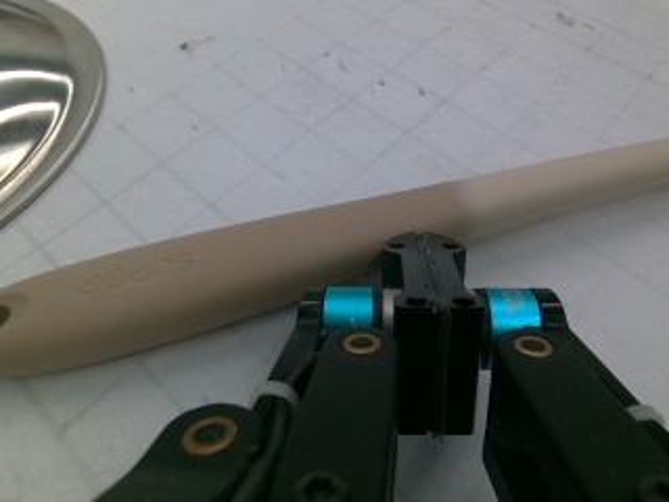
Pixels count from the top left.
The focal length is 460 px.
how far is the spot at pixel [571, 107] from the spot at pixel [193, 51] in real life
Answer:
0.136 meters
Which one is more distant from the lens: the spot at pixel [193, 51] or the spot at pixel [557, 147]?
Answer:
the spot at pixel [193, 51]
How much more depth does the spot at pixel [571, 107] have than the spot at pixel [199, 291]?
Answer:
0.052 meters
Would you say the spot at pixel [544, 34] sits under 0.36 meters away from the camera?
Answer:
yes
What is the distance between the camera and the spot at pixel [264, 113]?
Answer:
0.152 meters
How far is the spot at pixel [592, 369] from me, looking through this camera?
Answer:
0.064 meters
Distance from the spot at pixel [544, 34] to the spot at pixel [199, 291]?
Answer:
0.158 meters
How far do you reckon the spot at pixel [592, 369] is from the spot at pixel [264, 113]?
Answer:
0.124 meters
